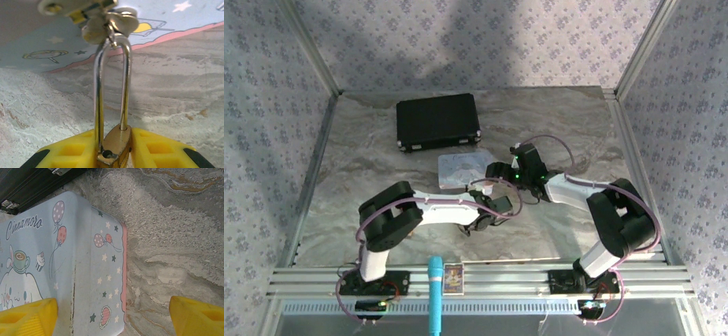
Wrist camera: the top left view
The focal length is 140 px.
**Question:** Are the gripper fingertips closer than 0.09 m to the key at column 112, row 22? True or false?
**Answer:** True

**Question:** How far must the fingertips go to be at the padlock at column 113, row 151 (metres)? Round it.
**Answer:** 0.03

